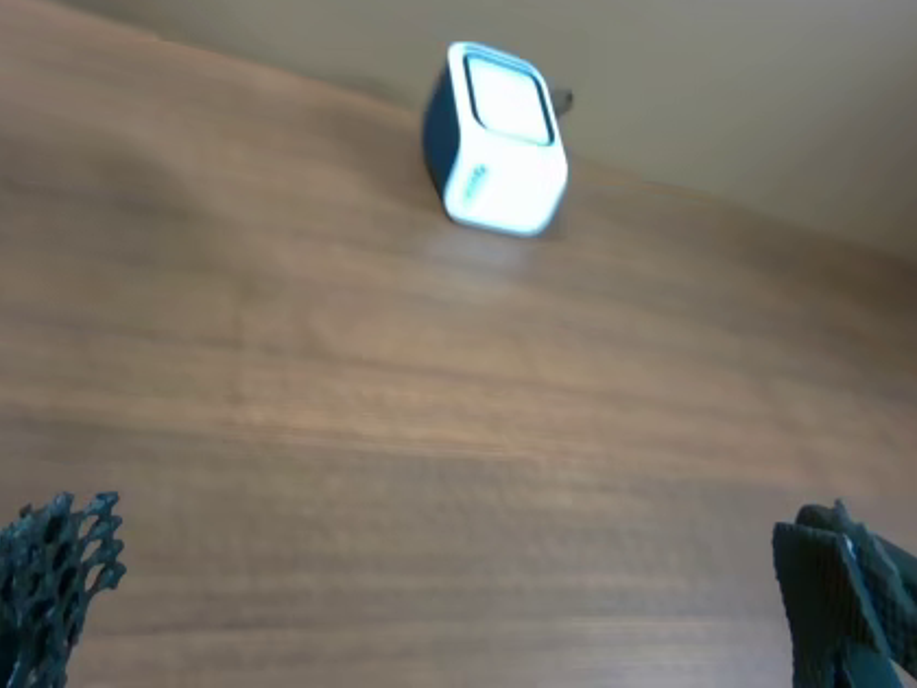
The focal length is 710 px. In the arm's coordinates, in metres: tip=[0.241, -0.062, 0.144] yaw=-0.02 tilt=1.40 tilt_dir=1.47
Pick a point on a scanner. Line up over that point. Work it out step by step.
Scanner: at (498, 138)
Going straight down, the gripper lands: below the picture
Gap right in the picture: about 0.091 m
Gap up in the picture: about 0.400 m
Picture right, in the arm's axes = (cos(yaw), sin(yaw)) = (cos(-0.02), sin(-0.02)) = (1.000, -0.020)
Picture up, in the arm's axes = (-sin(yaw), cos(yaw)) = (0.020, 1.000)
Move = gap right * picture right + gap up * picture up = 0.091 * (1.000, -0.020) + 0.400 * (0.020, 1.000) = (0.099, 0.398) m
Target = tip + move = (0.241, -0.062) + (0.099, 0.398) = (0.340, 0.336) m
Distance to move = sqrt(0.099^2 + 0.398^2) = 0.410 m
Already lined up (within 0.02 m)? 0.410 >= 0.02, so no
